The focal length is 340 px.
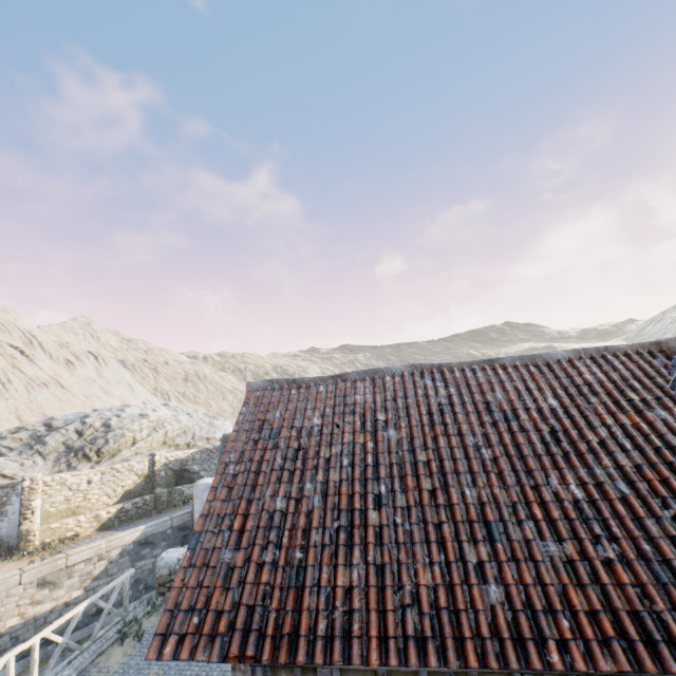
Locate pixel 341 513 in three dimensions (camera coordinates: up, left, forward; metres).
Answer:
(-2.37, -0.05, 4.55)

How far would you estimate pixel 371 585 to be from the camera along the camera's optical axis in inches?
151

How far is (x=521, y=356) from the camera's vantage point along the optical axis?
20.8ft

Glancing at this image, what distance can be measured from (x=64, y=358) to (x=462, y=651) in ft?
296

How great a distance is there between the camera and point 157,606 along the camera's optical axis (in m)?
9.73

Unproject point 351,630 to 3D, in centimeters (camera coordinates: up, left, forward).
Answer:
(-307, -14, 355)

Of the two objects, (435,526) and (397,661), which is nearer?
(397,661)

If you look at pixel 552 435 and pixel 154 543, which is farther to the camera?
pixel 154 543

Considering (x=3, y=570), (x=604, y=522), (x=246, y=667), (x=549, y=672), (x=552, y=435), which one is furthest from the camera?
(x=3, y=570)

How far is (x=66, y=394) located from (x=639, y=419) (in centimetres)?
7096

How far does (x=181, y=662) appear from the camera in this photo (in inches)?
301

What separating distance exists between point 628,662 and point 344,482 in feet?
10.7

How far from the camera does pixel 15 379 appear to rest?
1919 inches

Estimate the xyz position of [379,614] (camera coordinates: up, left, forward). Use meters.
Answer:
(-2.98, -0.45, 3.65)

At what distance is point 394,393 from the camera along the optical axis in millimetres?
6223

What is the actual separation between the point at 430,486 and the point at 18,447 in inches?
1203

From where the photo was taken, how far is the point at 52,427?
26469 millimetres

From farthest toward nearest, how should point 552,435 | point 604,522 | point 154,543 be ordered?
point 154,543 > point 552,435 > point 604,522

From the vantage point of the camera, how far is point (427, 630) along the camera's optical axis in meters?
3.43

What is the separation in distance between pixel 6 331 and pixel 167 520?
74.6 metres

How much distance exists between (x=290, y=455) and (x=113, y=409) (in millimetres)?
31796

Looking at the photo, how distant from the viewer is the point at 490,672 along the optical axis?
3256 mm

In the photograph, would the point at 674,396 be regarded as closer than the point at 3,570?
Yes
